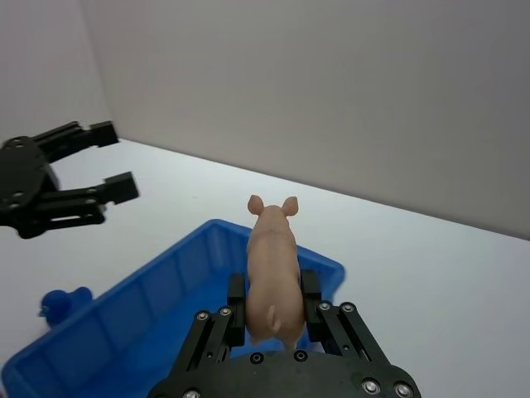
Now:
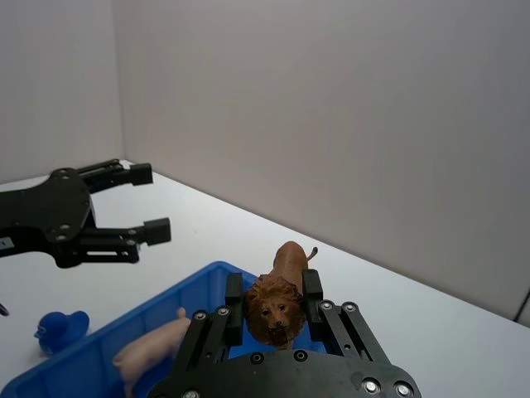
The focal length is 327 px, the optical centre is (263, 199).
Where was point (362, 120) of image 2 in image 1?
[348, 49]
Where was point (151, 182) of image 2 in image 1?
[117, 141]
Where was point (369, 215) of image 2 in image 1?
[369, 152]
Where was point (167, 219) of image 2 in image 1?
[129, 173]
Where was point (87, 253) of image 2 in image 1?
[50, 220]
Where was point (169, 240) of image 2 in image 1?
[137, 196]
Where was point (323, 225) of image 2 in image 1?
[323, 172]
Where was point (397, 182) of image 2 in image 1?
[394, 111]
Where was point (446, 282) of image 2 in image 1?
[457, 211]
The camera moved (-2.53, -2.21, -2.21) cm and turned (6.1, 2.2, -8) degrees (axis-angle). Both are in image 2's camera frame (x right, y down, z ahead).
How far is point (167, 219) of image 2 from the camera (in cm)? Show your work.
In image 1: (129, 173)
Lens distortion: small
Without the rotation = (129, 173) rotated by (-6.1, -2.2, 8) degrees = (118, 188)
Shift in x = 118 - 167 = -49 px
Pixels from centre = 118 - 263 = -145 px
Depth = (focal length × move right - pixels from centre × move ahead) / shift = (327 × (-2.53) - (-145) × (-2.21)) / (-49) = (-827.31 - 320.45) / (-49) = -1147.76 / (-49) = 23.4 cm
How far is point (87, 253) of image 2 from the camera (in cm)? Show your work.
In image 1: (50, 220)
Lens distortion: small
Without the rotation = (50, 220) rotated by (-6.1, -2.2, 8) degrees = (27, 224)
Shift in x = 27 - 87 = -60 px
Pixels from centre = 27 - 263 = -236 px
Depth = (focal length × move right - pixels from centre × move ahead) / shift = (327 × (-2.53) - (-236) × (-2.21)) / (-60) = (-827.31 - 521.56) / (-60) = -1348.87 / (-60) = 22.5 cm
